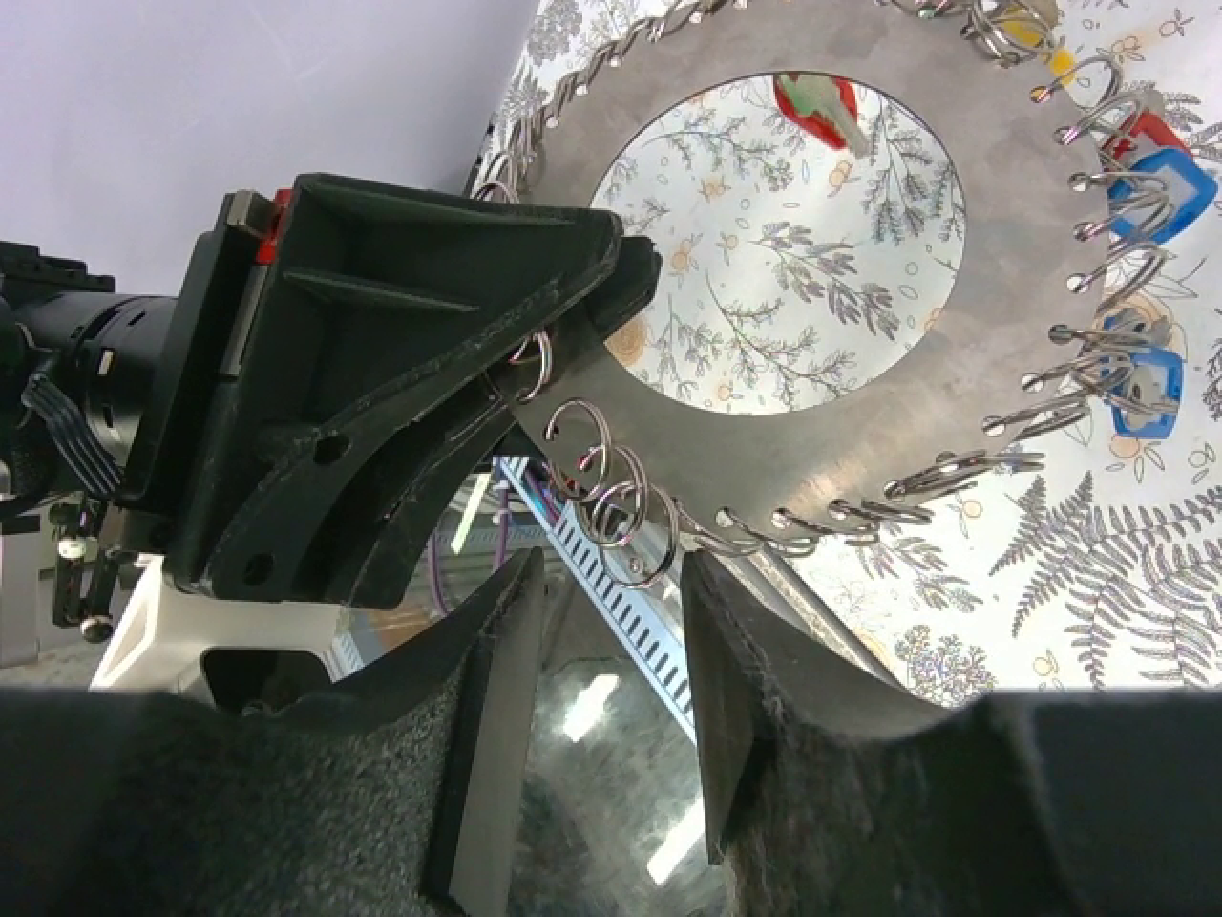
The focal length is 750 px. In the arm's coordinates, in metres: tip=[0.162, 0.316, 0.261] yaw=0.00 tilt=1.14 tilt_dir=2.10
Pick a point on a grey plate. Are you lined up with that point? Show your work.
Grey plate: at (804, 459)
Spot straight below the gripper: (1058, 522)
Gap right in the picture ≈ 0.025 m (measured in the arm's xy plane; from this camera angle, the point appears left of the landing spot)
Gap up in the picture ≈ 0.020 m
Picture right, in the arm's axes = (cos(yaw), sin(yaw)) = (cos(0.00), sin(0.00)) = (1.000, 0.000)
Picture up, in the arm's axes = (-sin(yaw), cos(yaw)) = (0.000, 1.000)
Move = gap right * picture right + gap up * picture up = 0.025 * (1.000, 0.000) + 0.020 * (0.000, 1.000) = (0.025, 0.020) m
Goal = tip + move = (0.162, 0.316) + (0.025, 0.020) = (0.187, 0.336) m
Length of the move = sqrt(0.025^2 + 0.020^2) = 0.032 m
Lined up (within 0.02 m)? 0.032 >= 0.02, so no
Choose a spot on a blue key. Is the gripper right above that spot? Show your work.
Blue key: at (1177, 172)
Spot straight below the gripper: (1058, 522)
Gap right in the picture ≈ 0.076 m
Gap up in the picture ≈ 0.080 m
Picture right, in the arm's axes = (cos(yaw), sin(yaw)) = (cos(0.00), sin(0.00)) = (1.000, 0.000)
Picture up, in the arm's axes = (-sin(yaw), cos(yaw)) = (0.000, 1.000)
Move = gap right * picture right + gap up * picture up = 0.076 * (1.000, 0.000) + 0.080 * (0.000, 1.000) = (0.076, 0.080) m
Goal = tip + move = (0.162, 0.316) + (0.076, 0.080) = (0.238, 0.396) m
Length of the move = sqrt(0.076^2 + 0.080^2) = 0.110 m
Lined up (within 0.02 m)? 0.110 >= 0.02, so no
